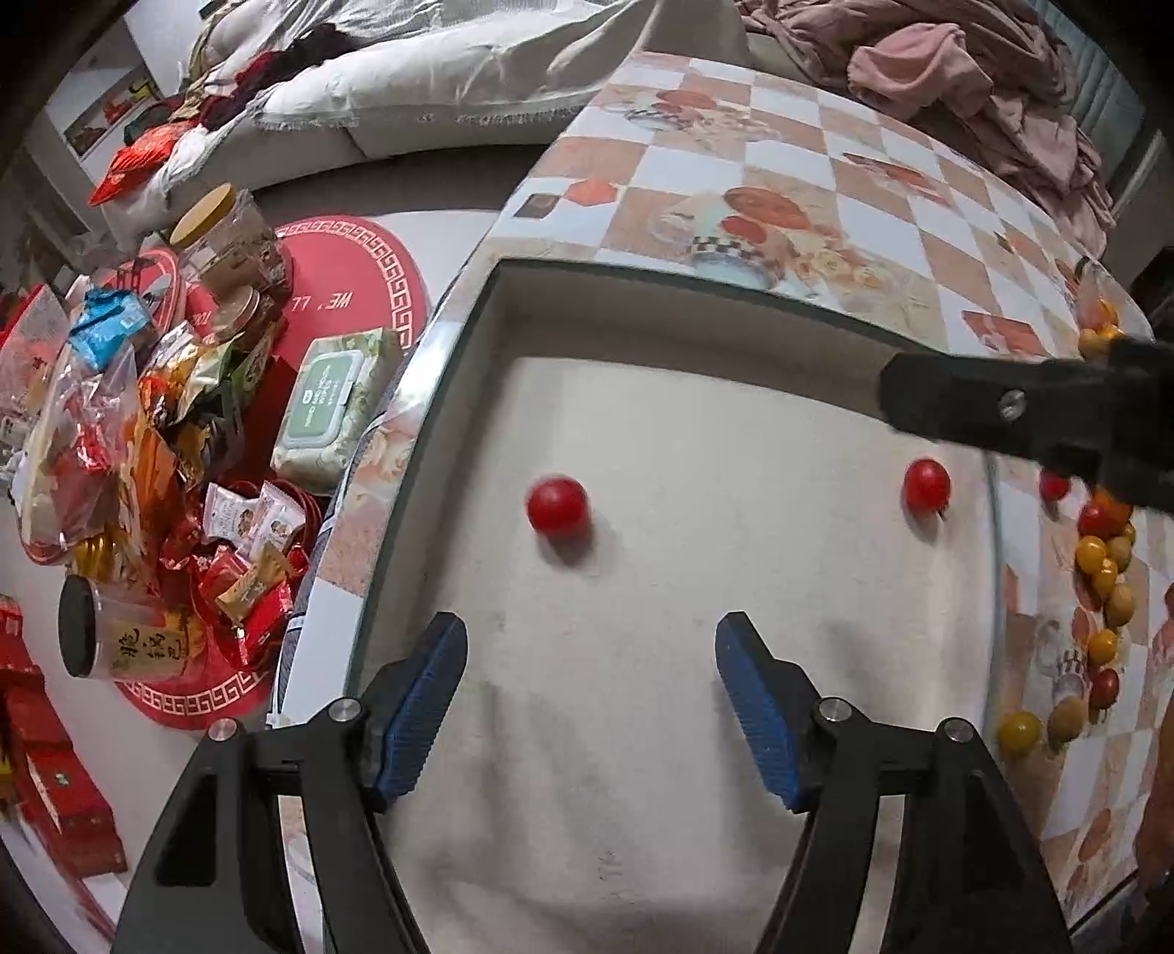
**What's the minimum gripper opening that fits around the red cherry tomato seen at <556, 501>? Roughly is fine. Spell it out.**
Two centimetres.

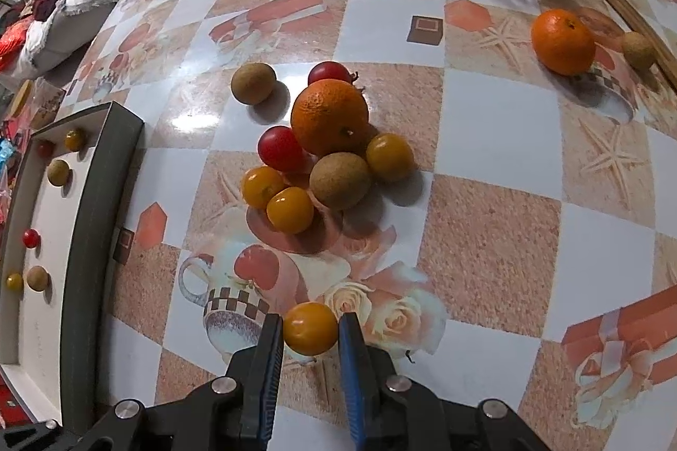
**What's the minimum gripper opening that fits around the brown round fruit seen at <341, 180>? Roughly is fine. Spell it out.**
Three centimetres.

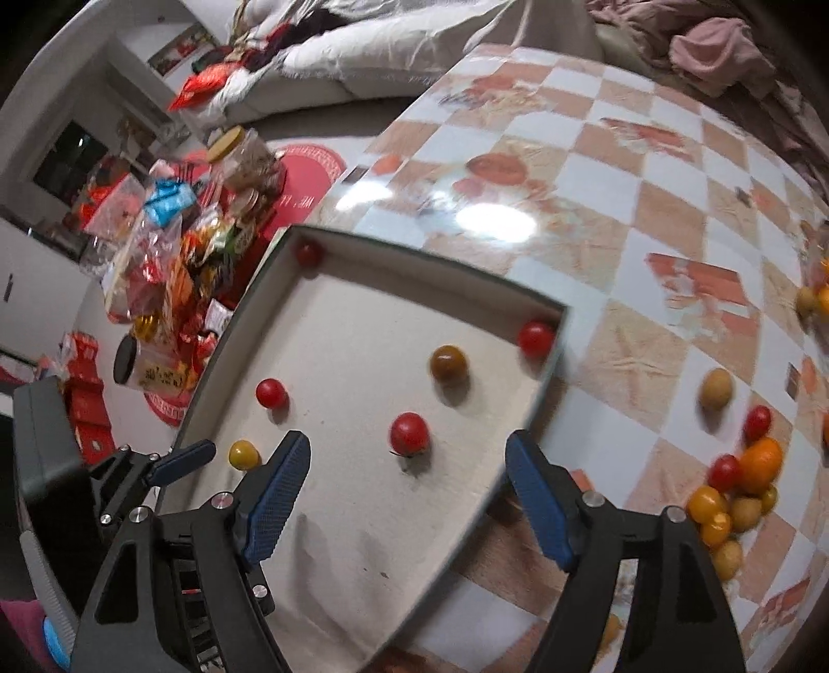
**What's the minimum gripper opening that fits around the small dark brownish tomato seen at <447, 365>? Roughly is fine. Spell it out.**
Two centimetres.

